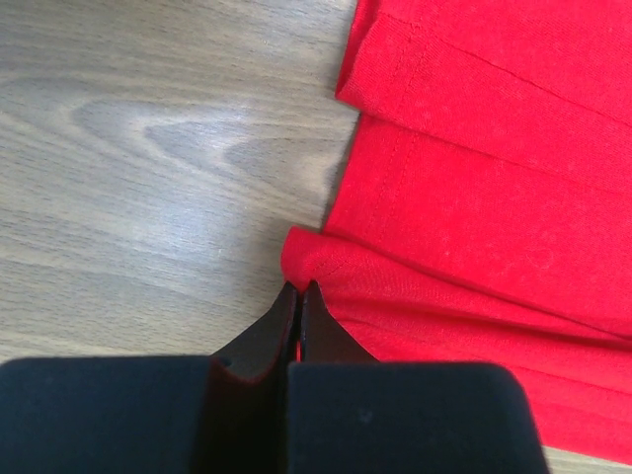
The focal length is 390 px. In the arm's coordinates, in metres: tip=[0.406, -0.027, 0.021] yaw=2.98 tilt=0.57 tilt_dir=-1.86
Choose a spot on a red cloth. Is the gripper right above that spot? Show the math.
Red cloth: pixel (475, 241)
Going straight down, the gripper lands at: (301, 287)
Gap right in the image: about 0.067 m
Gap up in the image: about 0.019 m
Image right, in the arm's axes = (cos(yaw), sin(yaw)) = (cos(2.98), sin(2.98)) = (-0.987, 0.161)
Image up, in the arm's axes = (-sin(yaw), cos(yaw)) = (-0.161, -0.987)
Move = gap right * image right + gap up * image up = 0.067 * (-0.987, 0.161) + 0.019 * (-0.161, -0.987) = (-0.069, -0.008) m
Target = tip + move = (0.406, -0.027) + (-0.069, -0.008) = (0.337, -0.035) m
Length of the move = sqrt((-0.069)^2 + (-0.008)^2) = 0.069 m
Lined up (within 0.02 m)? 0.069 >= 0.02, so no
